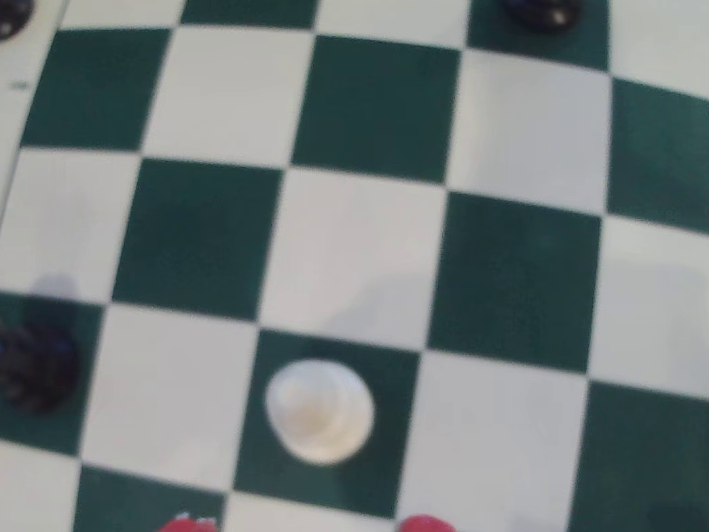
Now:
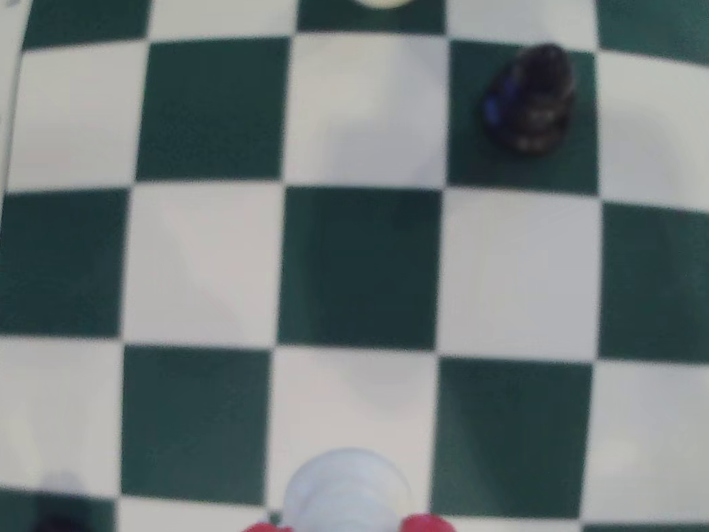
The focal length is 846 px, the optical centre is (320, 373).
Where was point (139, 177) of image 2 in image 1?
[183, 22]
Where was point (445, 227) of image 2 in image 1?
[461, 81]
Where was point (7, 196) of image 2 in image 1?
[59, 31]
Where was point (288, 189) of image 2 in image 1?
[318, 39]
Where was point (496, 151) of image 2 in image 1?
[514, 25]
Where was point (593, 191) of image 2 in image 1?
[605, 68]
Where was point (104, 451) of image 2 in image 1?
[103, 258]
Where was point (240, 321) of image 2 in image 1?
[257, 143]
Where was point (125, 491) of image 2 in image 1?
[116, 298]
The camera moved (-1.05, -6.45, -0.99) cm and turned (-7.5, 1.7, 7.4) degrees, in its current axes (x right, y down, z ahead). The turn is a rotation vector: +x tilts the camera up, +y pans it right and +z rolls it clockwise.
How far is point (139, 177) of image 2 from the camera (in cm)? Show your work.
Same point in image 1: (183, 22)
Lens distortion: too large to triangulate
Depth by eye ~ 19.5 cm
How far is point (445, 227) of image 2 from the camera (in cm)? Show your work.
Same point in image 1: (461, 81)
Lens distortion: too large to triangulate
Depth by eye ~ 18.8 cm
